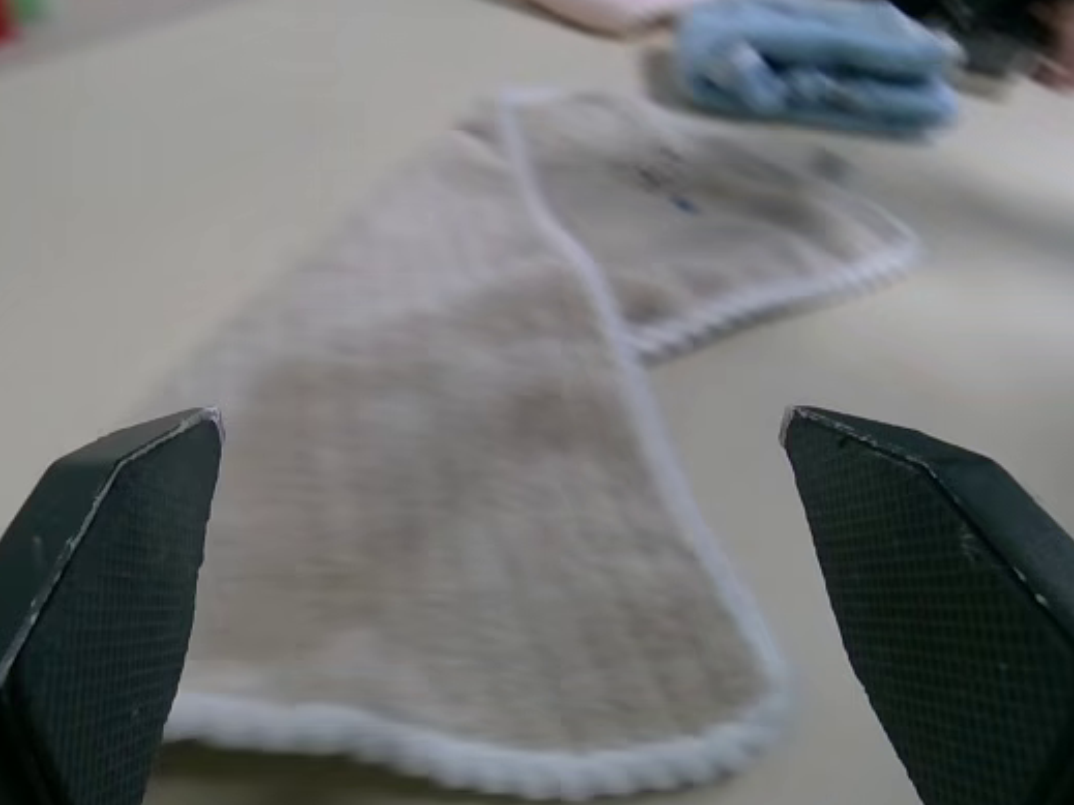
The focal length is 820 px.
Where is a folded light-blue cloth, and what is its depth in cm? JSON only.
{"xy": [824, 63], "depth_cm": 46.3}
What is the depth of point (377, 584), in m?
0.18
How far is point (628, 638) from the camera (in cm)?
18.0
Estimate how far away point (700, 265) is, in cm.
31.6
